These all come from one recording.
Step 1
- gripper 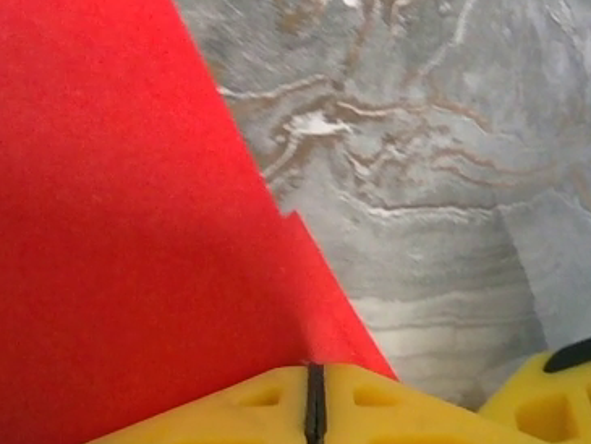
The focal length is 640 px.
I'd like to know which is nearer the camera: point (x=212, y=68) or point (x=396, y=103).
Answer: point (x=212, y=68)
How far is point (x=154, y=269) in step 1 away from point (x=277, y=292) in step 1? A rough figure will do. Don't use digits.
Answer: two centimetres
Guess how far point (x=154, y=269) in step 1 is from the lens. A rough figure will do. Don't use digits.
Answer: seven centimetres
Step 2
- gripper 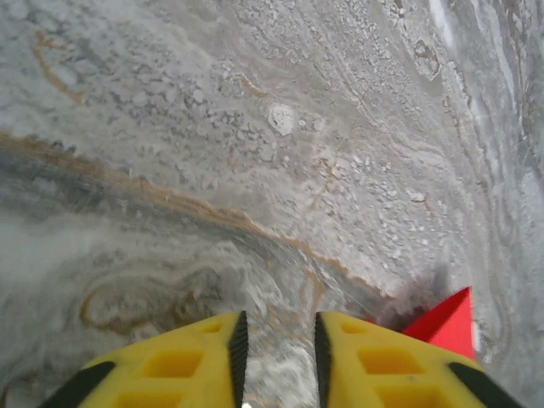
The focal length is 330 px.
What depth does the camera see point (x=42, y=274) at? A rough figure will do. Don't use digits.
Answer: seven centimetres
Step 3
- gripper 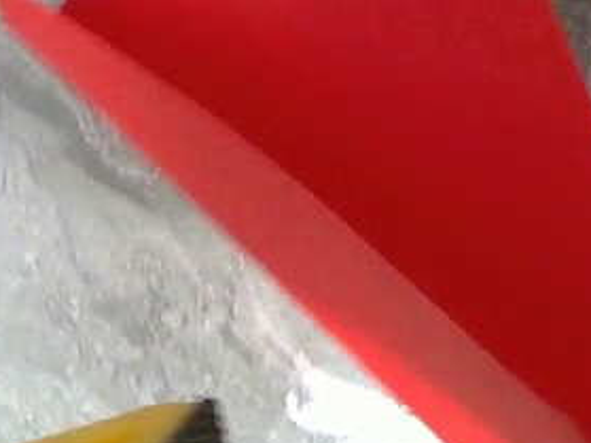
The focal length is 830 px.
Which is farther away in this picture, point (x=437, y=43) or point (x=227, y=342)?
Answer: point (x=227, y=342)
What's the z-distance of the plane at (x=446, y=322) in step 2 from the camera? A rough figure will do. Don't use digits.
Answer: fourteen centimetres
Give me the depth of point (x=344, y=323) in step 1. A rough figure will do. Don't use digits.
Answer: ten centimetres
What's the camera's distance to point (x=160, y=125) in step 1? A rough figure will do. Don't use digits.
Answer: seven centimetres
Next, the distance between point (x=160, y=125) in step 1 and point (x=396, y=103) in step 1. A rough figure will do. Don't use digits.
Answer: five centimetres
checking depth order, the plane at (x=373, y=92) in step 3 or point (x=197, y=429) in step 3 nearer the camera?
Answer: point (x=197, y=429) in step 3
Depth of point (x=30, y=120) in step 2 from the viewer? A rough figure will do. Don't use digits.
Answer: seven centimetres
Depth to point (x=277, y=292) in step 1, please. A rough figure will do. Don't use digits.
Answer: nine centimetres
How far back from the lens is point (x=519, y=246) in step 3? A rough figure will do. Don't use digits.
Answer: twelve centimetres
